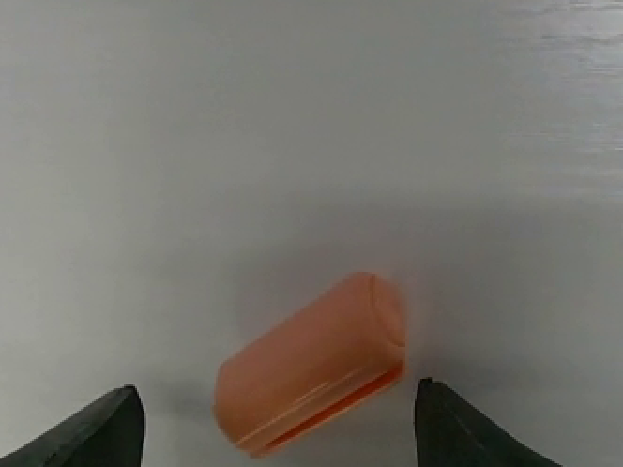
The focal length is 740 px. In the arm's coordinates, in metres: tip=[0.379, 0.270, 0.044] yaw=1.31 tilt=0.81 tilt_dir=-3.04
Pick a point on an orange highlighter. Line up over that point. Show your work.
Orange highlighter: pixel (334, 353)
Spot straight below the gripper: (285, 398)
Gap right in the image ~ 0.011 m
Gap up in the image ~ 0.010 m
Image right, in the arm's axes = (cos(yaw), sin(yaw)) = (cos(1.31), sin(1.31)) = (0.258, 0.966)
Image up, in the arm's axes = (-sin(yaw), cos(yaw)) = (-0.966, 0.258)
Move = gap right * image right + gap up * image up = 0.011 * (0.258, 0.966) + 0.010 * (-0.966, 0.258) = (-0.007, 0.013) m
Target = tip + move = (0.379, 0.270) + (-0.007, 0.013) = (0.372, 0.283) m
Distance to move = sqrt((-0.007)**2 + 0.013**2) = 0.015 m
Lined up already (within 0.02 m)? 0.015 < 0.02, so yes
